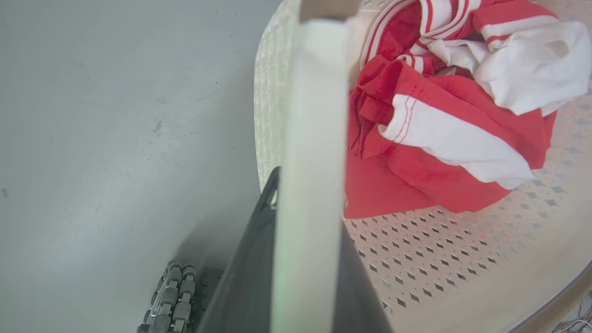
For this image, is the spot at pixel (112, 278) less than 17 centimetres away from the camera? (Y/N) N
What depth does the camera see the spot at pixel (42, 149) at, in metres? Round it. It's about 0.34 metres away.
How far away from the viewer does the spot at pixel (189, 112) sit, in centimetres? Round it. 38 centimetres.
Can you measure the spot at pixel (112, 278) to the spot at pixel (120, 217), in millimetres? Close to 110 millimetres.
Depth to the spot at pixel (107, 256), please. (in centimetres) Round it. It's 40 centimetres away.
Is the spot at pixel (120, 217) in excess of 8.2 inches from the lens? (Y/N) Y
